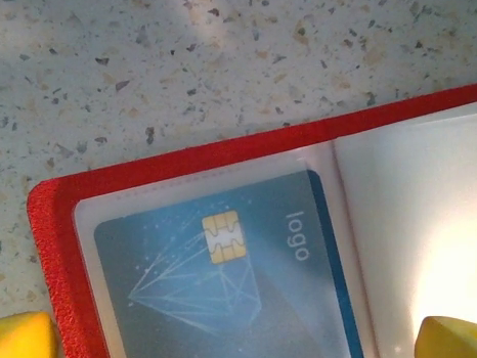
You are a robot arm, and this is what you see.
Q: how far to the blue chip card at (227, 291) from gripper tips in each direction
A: Left 0.2 cm, up 1.0 cm, forward 0.5 cm
